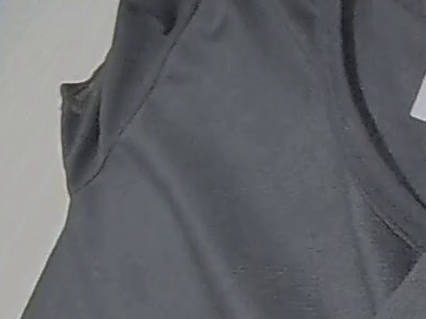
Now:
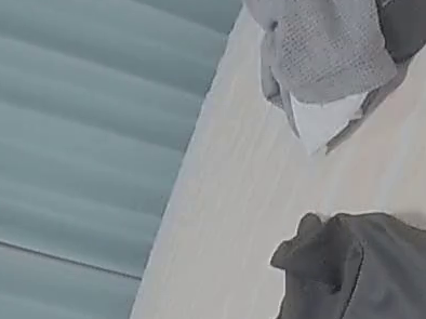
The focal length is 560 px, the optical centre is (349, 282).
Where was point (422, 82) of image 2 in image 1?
out of view
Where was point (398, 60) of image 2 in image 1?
out of view
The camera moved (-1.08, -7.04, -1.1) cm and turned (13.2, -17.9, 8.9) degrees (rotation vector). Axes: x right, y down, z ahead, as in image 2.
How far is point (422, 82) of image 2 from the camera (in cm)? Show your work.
In image 1: out of view, so can't triangulate
Depth ≈ 35.2 cm
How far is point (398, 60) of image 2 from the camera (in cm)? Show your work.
In image 1: out of view, so can't triangulate
Depth ≈ 37.5 cm
